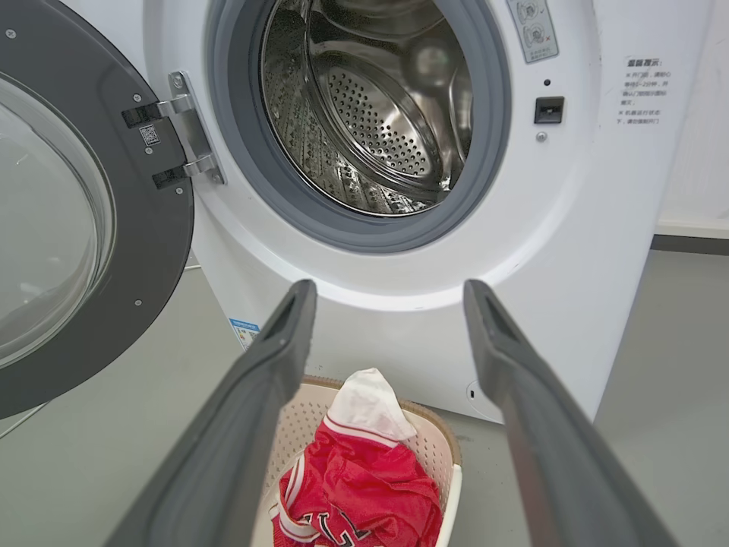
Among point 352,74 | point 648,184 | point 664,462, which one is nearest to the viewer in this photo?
point 648,184

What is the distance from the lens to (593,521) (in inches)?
2.05

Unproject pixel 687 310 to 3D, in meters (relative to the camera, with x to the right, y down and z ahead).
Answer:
(0.651, 0.075, 0.714)

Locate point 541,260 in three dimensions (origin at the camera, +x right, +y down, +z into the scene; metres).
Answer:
(0.180, -0.014, 0.374)

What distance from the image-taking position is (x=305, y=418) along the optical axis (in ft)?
1.828

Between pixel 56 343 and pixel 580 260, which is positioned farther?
pixel 56 343

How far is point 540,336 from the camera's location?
1.418 ft

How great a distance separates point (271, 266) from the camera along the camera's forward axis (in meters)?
0.561

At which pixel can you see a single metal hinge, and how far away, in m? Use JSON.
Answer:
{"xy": [184, 129], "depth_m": 0.470}

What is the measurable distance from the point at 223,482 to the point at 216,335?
920 millimetres

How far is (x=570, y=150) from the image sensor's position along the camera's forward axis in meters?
0.319

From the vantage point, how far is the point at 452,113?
2.343 feet

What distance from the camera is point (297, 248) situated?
54.0cm

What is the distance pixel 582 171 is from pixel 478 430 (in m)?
0.444

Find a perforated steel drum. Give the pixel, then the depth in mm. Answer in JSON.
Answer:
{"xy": [370, 114], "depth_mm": 765}

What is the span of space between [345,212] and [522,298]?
10.41 inches

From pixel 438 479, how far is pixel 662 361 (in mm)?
477

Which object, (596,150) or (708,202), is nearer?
(596,150)

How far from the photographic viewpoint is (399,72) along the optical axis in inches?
27.65
